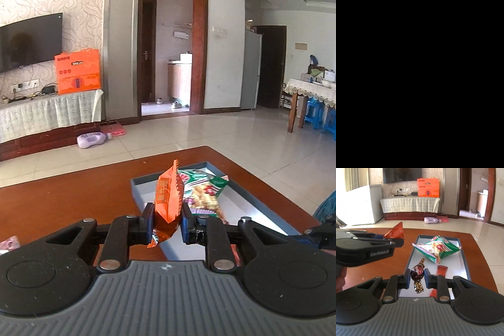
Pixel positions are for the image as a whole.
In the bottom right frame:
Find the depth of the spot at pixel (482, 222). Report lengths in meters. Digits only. 2.08
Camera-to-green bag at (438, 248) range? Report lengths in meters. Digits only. 0.27
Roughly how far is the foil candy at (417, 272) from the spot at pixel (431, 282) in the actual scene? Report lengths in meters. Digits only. 0.04
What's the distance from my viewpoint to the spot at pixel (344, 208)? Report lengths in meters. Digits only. 1.64
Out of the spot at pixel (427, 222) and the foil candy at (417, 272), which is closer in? foil candy at (417, 272)
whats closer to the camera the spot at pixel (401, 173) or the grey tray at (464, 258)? grey tray at (464, 258)
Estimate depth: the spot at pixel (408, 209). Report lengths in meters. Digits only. 1.81
